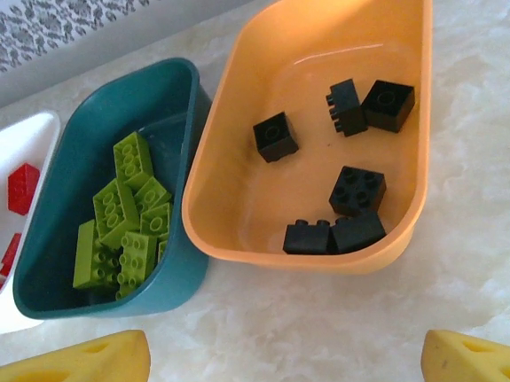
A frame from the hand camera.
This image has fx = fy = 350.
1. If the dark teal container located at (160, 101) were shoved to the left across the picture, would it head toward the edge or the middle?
the edge
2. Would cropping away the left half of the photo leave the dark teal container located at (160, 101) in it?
no
